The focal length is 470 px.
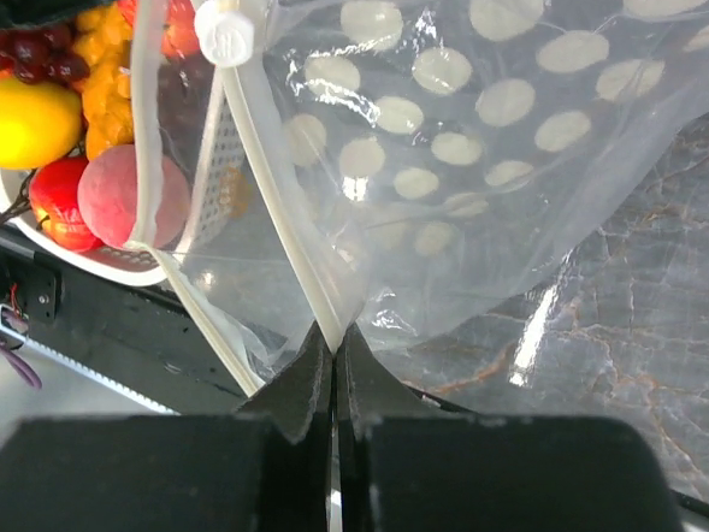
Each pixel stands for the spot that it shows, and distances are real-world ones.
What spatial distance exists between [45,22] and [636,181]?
1.139 feet

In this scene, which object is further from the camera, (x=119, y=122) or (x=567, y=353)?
(x=567, y=353)

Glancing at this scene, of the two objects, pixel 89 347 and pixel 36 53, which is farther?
pixel 89 347

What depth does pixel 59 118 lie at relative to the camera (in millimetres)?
354

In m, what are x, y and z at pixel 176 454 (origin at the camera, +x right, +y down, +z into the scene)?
(-0.012, 0.013, 0.031)

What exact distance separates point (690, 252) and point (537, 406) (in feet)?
0.511

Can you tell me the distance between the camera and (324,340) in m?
0.119

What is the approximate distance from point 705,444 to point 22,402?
754 mm

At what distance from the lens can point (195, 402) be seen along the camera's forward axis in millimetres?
502

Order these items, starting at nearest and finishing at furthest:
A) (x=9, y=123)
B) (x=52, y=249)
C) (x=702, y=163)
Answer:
(x=702, y=163) < (x=9, y=123) < (x=52, y=249)

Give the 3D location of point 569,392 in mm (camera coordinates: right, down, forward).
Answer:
(165, 98, 365)

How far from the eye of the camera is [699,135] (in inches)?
12.04

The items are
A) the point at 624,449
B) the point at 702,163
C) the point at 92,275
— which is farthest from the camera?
the point at 92,275

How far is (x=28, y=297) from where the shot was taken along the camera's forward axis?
0.562 m

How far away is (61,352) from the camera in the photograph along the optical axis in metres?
0.568

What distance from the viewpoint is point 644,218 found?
1.068 ft

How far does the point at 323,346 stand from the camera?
0.378 ft

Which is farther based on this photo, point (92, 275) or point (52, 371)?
point (52, 371)

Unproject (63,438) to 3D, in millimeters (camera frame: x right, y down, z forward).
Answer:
(-20, 12, 32)

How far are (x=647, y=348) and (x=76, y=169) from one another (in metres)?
0.458

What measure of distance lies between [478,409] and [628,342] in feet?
0.413

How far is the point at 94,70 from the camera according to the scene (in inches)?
13.52

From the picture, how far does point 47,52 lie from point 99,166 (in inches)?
4.11
